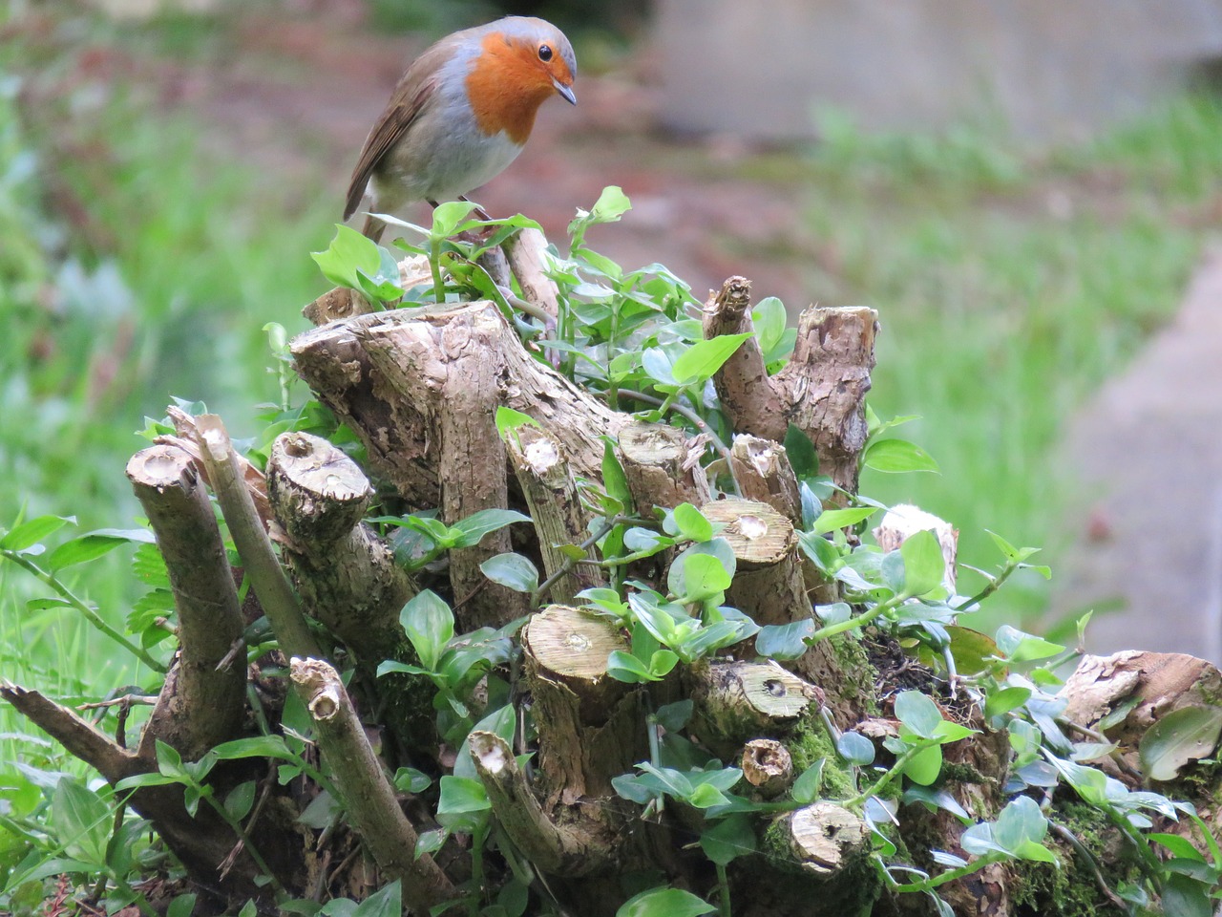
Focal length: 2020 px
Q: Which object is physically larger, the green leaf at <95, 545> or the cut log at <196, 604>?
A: the cut log
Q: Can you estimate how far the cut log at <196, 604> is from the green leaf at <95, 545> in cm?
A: 5.3 centimetres
